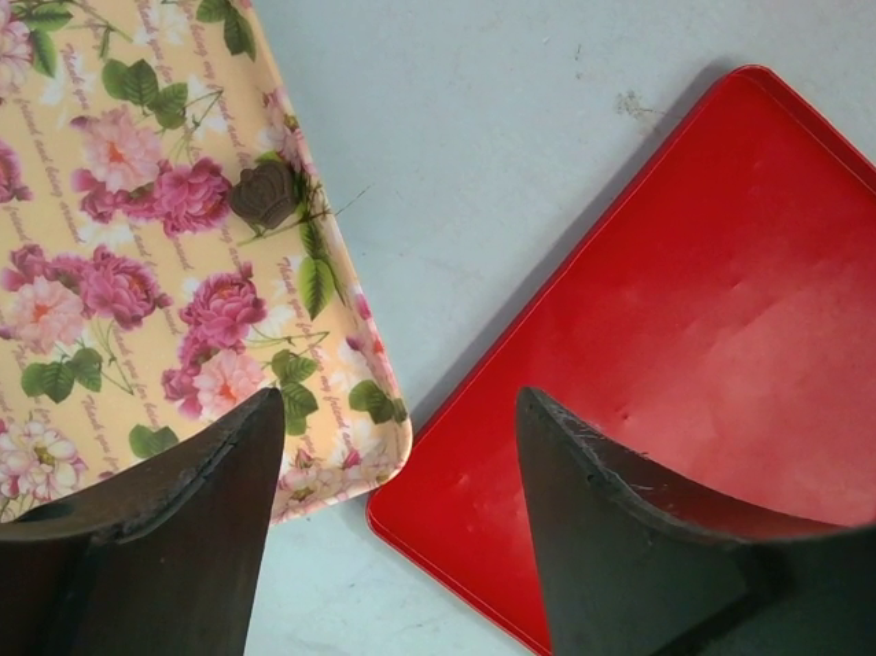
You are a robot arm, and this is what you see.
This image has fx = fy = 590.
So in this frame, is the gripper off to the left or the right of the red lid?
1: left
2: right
1: left
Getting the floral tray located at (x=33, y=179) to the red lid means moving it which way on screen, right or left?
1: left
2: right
2: right
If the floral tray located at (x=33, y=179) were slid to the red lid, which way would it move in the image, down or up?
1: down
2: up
1: down
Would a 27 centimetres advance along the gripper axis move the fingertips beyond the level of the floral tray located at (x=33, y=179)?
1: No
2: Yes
2: Yes
